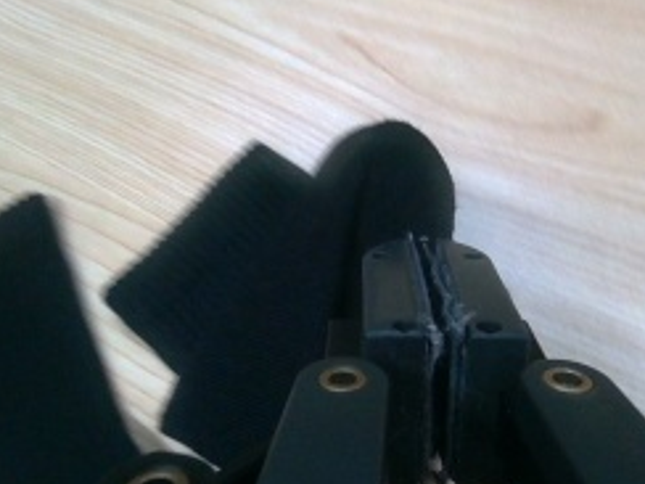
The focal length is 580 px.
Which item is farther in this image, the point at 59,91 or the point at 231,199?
the point at 59,91

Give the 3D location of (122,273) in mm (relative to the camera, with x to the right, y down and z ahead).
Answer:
(-65, 11, 192)

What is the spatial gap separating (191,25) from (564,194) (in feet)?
0.53

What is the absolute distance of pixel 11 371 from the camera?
183mm

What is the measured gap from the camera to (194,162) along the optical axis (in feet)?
0.68

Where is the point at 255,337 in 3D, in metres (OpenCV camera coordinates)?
(-0.019, 0.028, 0.168)

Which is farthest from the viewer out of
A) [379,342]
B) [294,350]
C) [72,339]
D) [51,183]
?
[51,183]

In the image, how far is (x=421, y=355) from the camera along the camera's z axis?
78mm

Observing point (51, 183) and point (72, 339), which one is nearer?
point (72, 339)

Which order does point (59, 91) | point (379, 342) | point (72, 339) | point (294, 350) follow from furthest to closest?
1. point (59, 91)
2. point (72, 339)
3. point (294, 350)
4. point (379, 342)

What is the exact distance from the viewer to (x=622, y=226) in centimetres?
16.0

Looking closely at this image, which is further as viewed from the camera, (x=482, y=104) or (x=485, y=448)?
(x=482, y=104)

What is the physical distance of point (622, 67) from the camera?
0.18 metres

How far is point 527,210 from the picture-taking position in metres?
0.17

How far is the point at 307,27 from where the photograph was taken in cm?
22.4

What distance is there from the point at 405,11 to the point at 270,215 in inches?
3.82

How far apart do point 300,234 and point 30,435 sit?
98mm

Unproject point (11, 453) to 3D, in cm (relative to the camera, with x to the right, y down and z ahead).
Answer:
(-8.9, 6.1, 16.9)

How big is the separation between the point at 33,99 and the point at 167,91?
0.06 metres

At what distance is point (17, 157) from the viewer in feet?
0.75

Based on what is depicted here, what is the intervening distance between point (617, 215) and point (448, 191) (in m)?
0.05

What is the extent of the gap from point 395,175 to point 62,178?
0.12m

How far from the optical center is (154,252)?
0.19 metres
